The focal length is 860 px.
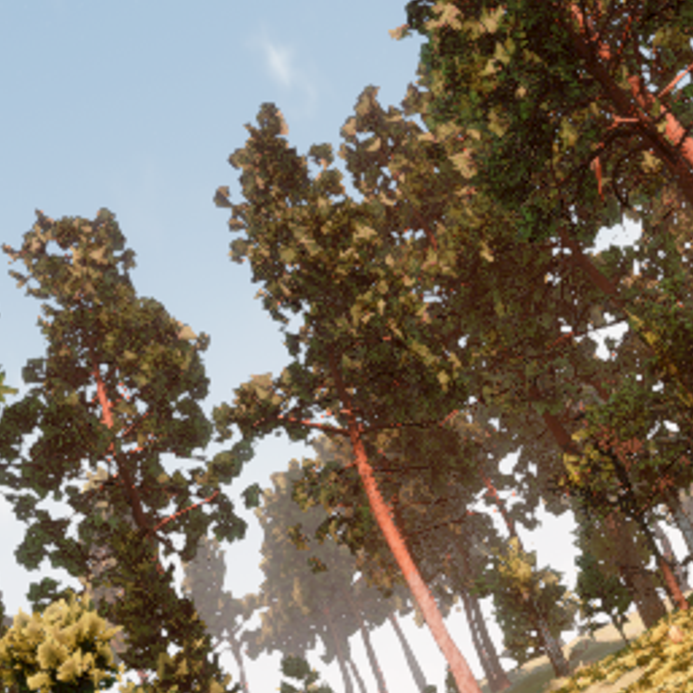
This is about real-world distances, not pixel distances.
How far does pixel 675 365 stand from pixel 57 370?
29.8 metres

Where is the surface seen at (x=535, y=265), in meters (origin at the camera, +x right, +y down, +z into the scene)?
(9.97, -3.73, 48.30)

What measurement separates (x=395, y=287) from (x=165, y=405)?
13.0 meters

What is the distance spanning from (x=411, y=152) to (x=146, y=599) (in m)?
31.8

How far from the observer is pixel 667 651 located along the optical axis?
15.2 metres

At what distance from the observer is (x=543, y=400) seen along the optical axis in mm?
43856

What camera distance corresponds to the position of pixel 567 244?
158 ft

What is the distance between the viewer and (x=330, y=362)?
39.5 meters

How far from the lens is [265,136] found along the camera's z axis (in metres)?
43.7

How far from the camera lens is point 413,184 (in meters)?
52.3

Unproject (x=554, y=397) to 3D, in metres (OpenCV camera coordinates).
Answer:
(10.32, 2.93, 43.87)

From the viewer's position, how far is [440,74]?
1055 inches

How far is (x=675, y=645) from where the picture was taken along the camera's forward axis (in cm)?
1545

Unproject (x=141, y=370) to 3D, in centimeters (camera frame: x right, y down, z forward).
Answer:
(-1012, 153, 4292)

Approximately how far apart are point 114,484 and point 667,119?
1104 inches

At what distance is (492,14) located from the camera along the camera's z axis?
2236 centimetres
